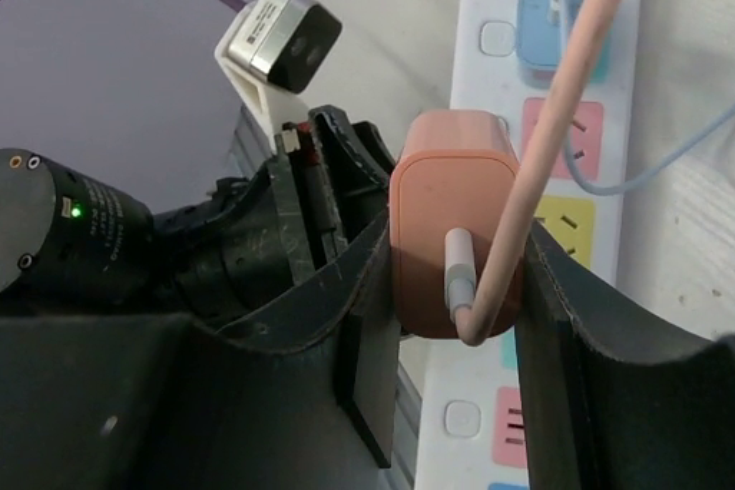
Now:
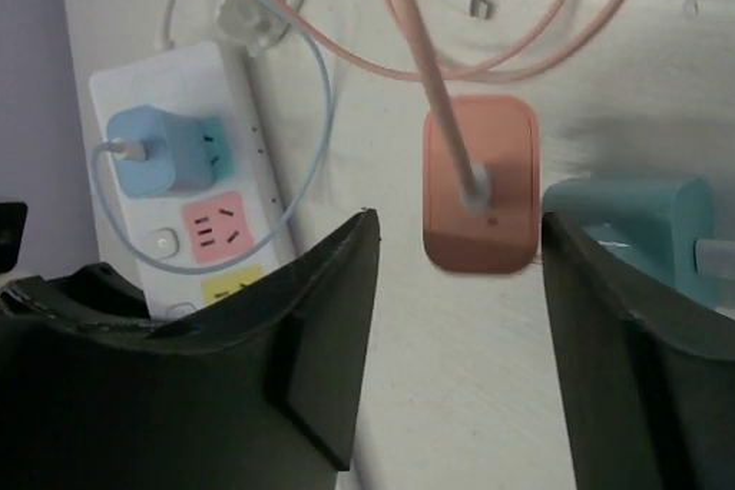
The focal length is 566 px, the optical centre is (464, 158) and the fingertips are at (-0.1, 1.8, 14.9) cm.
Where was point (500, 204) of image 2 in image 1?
out of view
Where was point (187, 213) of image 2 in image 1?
[528, 107]
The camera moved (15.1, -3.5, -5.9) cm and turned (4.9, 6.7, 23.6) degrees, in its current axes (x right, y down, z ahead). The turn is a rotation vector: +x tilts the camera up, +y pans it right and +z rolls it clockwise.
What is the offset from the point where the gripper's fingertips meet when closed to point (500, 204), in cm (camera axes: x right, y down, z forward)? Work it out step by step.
Match in image 1: out of view, so can't triangulate
Depth by eye: about 13.1 cm
Right of the camera = (x - centre x) * depth / focal length = (500 - 464) * 13.1 / 566 = 0.8 cm
Down from the camera = (y - centre y) * depth / focal length = (204 - 158) * 13.1 / 566 = 1.1 cm
Offset = (right, down, depth) - fingertips = (0.8, 1.1, 13.1) - (-0.1, 1.8, 14.9) = (0.9, -0.7, -1.8) cm
If I closed now, would that point be between the fingertips? no
